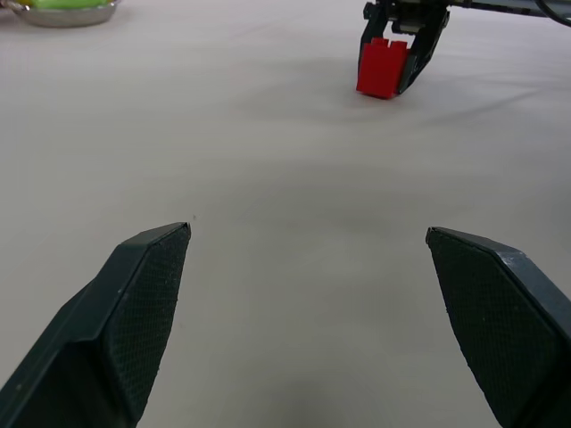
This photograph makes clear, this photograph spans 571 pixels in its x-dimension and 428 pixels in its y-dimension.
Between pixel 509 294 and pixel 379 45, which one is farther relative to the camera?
pixel 379 45

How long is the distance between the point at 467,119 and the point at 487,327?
243 millimetres

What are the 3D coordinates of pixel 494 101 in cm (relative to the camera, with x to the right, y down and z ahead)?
(18.1, -9.9, 30.0)

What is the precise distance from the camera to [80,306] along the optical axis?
0.061 metres

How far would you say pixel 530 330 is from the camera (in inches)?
2.44

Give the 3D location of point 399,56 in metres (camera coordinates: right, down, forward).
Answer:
(0.093, -0.130, 0.286)

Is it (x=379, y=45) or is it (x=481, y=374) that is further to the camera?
(x=379, y=45)

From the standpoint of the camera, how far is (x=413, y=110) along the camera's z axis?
28.1 centimetres

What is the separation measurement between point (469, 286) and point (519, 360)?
0.063ft

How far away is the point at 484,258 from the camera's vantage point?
0.246 feet

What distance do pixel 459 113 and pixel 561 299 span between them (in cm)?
25.2

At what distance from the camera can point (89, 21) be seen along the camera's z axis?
1.565 feet

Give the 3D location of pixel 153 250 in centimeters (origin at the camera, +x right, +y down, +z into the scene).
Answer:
(-2.9, 0.8, 7.6)

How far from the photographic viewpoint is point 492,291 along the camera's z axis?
7.2 cm

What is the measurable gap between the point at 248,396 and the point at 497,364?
5.8cm

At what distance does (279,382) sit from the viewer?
3.80 inches

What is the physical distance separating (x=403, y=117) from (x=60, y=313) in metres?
0.265

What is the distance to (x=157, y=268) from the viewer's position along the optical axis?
0.077 m

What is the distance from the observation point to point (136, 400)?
67 millimetres
